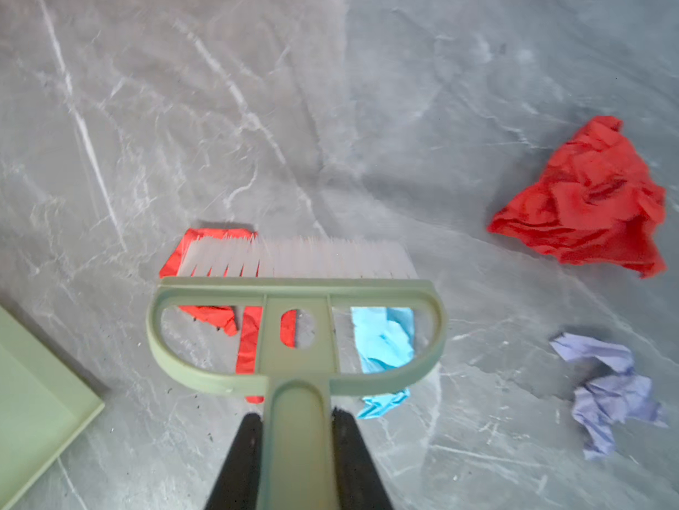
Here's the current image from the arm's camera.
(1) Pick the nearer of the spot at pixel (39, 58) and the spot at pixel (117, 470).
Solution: The spot at pixel (117, 470)
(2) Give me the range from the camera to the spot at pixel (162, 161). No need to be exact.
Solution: 0.28 metres
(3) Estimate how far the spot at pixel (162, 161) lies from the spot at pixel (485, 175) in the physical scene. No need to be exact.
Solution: 0.25 metres
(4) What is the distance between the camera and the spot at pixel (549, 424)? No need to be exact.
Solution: 0.25 metres
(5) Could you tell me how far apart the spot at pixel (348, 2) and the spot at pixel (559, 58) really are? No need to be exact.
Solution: 0.17 metres
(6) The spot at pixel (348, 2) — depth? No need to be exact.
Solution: 0.31 metres
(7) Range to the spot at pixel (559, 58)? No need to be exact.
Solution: 0.30 metres
